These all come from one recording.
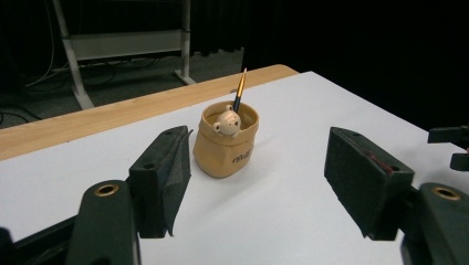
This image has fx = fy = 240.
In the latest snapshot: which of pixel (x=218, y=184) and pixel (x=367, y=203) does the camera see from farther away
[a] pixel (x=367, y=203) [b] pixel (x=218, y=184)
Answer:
b
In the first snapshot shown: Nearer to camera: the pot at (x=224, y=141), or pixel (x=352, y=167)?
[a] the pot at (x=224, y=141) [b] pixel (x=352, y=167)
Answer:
b
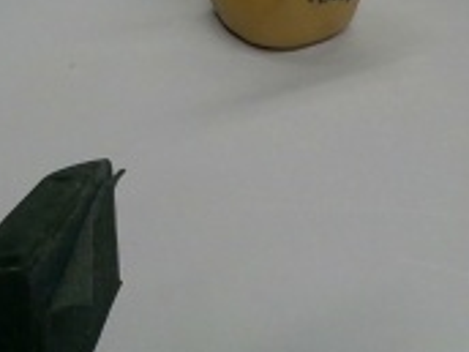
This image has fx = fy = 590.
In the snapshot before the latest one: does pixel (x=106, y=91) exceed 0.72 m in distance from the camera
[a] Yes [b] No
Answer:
a
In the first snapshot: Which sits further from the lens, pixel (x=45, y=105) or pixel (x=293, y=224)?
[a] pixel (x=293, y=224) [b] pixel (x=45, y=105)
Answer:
b
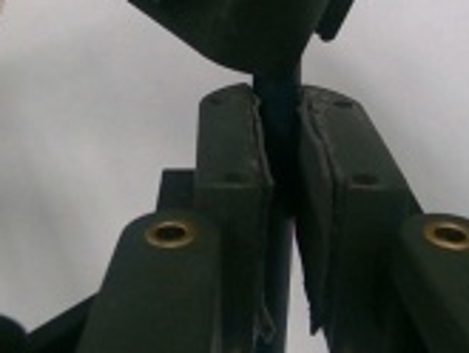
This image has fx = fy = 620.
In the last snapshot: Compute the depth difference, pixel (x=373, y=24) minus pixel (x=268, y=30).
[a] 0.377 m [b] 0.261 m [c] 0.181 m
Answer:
c
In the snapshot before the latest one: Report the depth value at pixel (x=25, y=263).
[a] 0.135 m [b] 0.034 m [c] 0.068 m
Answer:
c
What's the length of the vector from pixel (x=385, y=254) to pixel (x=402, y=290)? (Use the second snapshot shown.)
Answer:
0.016 m
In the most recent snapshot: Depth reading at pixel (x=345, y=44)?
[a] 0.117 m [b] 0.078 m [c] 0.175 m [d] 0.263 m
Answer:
d
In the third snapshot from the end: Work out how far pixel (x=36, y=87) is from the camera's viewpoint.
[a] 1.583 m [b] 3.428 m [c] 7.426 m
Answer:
a
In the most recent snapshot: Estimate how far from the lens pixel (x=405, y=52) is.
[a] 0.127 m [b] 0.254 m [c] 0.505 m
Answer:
b
